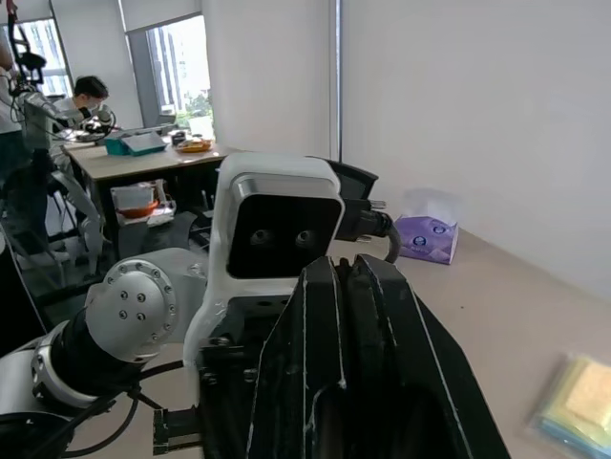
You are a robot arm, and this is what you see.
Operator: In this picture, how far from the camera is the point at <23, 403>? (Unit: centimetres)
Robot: Looks like 24.3 cm.
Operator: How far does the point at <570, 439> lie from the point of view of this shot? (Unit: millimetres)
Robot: Depth: 361 mm.
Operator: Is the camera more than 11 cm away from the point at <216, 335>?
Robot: Yes.
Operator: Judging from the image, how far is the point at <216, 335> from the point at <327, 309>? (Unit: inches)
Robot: That's roughly 3.7 in.
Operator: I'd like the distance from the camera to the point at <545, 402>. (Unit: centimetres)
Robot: Roughly 40.2 cm.
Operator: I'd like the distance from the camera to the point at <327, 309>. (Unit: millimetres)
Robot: 71 mm or so.
